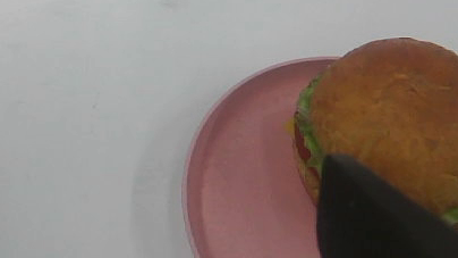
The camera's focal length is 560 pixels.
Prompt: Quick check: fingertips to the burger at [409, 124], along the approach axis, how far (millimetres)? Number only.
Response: 151

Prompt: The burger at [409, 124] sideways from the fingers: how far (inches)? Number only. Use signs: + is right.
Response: +5.2

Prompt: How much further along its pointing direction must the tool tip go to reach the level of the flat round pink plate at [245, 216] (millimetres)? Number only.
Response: 198

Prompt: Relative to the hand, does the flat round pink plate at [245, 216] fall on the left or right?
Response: right

